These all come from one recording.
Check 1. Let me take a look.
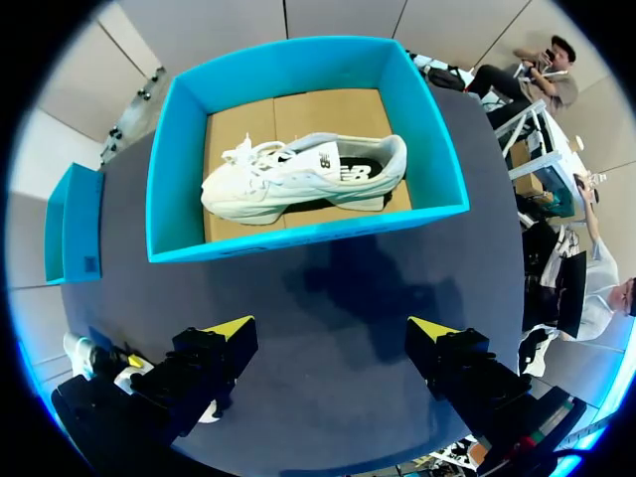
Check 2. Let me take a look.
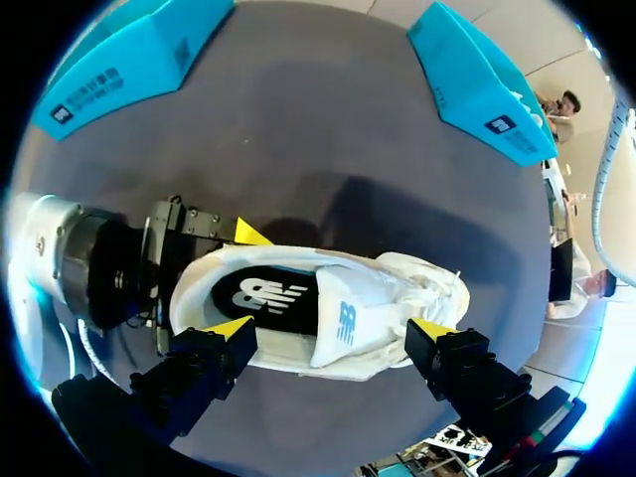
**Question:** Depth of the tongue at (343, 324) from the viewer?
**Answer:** 11.5 cm

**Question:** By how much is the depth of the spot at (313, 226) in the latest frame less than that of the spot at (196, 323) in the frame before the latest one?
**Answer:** 9.1 cm

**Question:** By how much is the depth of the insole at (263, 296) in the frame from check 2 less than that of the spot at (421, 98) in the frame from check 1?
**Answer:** 5.5 cm

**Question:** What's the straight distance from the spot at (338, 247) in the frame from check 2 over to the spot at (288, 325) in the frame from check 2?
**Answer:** 9.7 cm

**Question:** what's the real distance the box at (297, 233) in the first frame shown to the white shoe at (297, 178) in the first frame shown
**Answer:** 6.8 cm

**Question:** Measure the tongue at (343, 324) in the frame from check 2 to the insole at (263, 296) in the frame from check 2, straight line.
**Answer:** 7.9 cm

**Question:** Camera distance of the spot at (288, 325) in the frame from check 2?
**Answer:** 17.1 cm

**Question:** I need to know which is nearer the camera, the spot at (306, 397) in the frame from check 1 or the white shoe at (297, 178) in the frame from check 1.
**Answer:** The white shoe at (297, 178) in the frame from check 1

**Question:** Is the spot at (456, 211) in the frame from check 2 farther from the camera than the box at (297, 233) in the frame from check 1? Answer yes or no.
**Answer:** Yes

